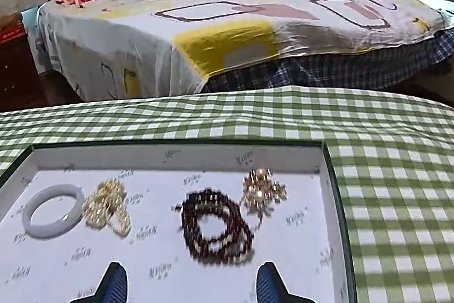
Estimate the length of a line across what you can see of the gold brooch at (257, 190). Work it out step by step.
Physical size ≈ 3.7 cm
Edges: (245, 178), (273, 206)
Size in pixels = sqrt((273 - 245)^2 + (206 - 178)^2) = 40 px
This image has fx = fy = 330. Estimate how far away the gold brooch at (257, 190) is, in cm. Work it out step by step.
Distance from the camera = focal length * physical size / size in pixels = 330 * 3.7 / 40 = 30.5 cm
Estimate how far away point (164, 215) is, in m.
0.29
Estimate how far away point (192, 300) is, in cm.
22.3
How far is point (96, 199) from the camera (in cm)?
29.8
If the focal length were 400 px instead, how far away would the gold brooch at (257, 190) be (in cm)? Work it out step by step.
Distance from the camera = focal length * physical size / size in pixels = 400 * 3.7 / 40 = 37.0 cm
